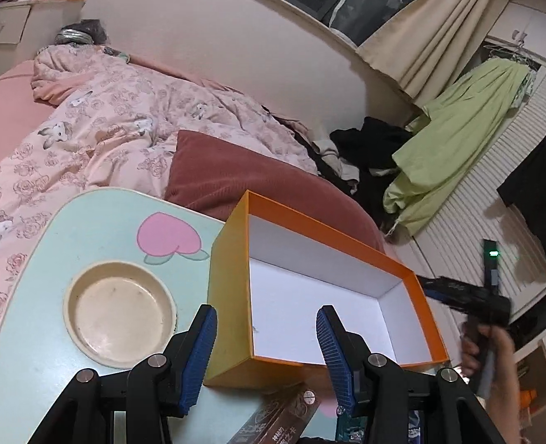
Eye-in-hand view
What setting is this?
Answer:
It looks like a bedroom, with a small table beside a bed.
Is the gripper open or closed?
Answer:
Open.
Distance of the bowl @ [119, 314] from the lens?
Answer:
Around 14.3 cm.
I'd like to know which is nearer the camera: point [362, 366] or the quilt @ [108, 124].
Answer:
Point [362, 366].
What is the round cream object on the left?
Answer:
It looks like a shallow plate or dish.
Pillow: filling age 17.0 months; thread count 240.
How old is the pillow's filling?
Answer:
The pillow's filling is 17.0 months old.
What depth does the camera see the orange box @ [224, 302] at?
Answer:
Around 14.8 cm.
